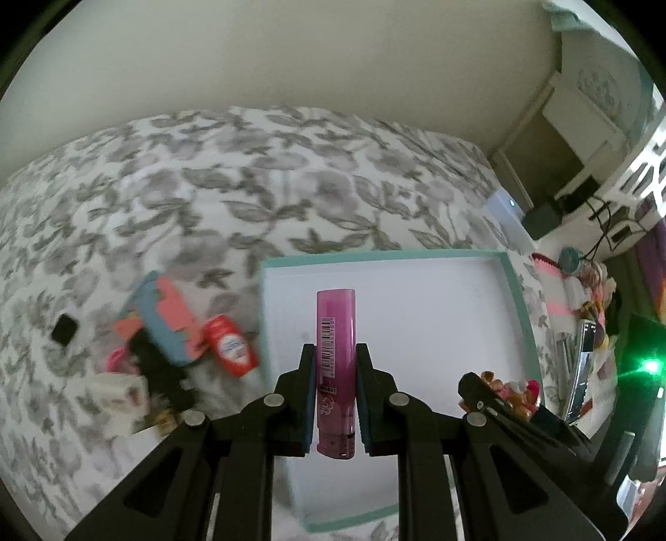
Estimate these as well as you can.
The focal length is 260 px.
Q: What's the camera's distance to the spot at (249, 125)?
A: 310 millimetres.
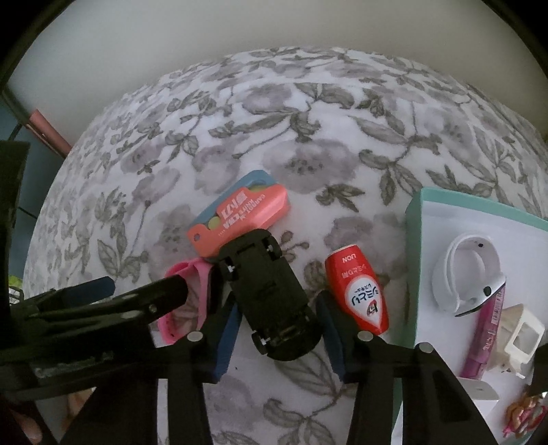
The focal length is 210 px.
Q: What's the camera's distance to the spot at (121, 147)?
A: 248 millimetres.
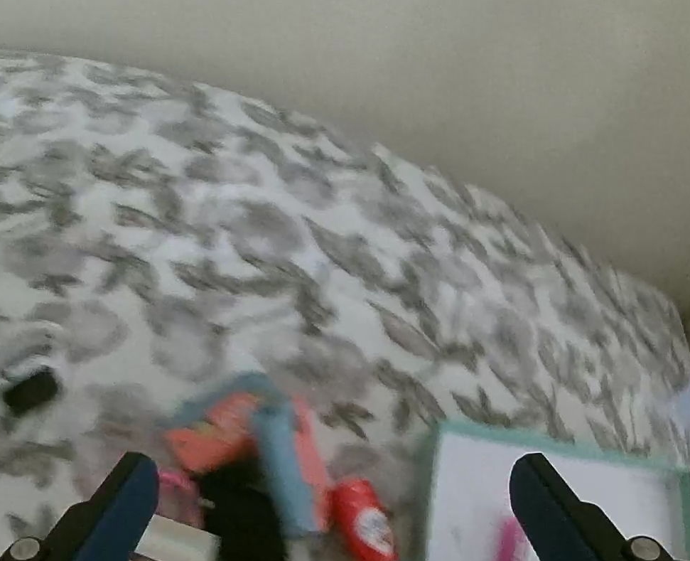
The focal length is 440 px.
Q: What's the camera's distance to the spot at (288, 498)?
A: 179 millimetres.
